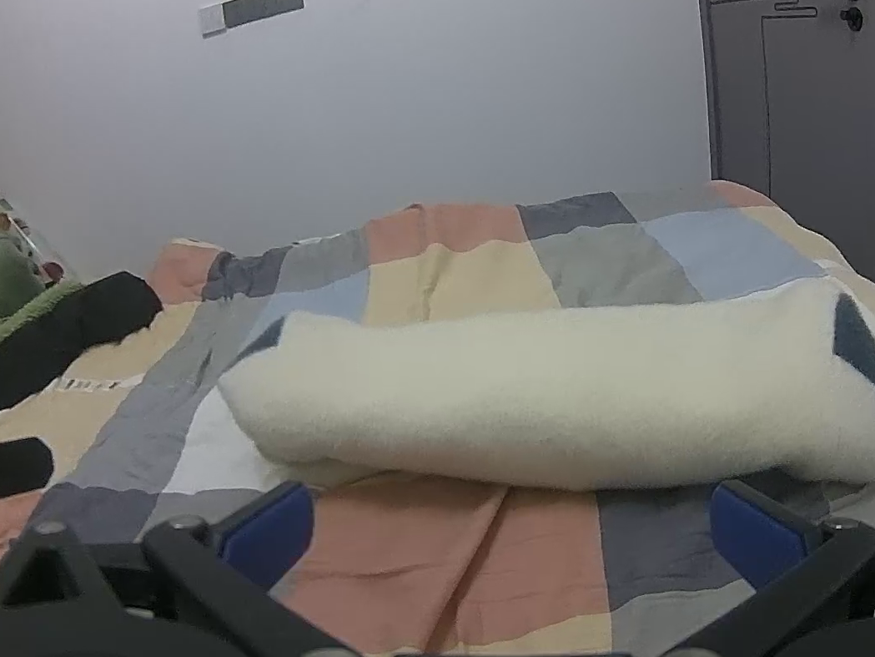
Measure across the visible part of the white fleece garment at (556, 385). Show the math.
True span: about 12.2 cm
Edges: (554, 311), (559, 488)
Apparent span = sqrt((559 - 554)^2 + (488 - 311)^2) = 177 px
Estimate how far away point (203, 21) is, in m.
1.566
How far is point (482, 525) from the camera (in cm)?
37.3
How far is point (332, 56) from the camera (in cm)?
168.9
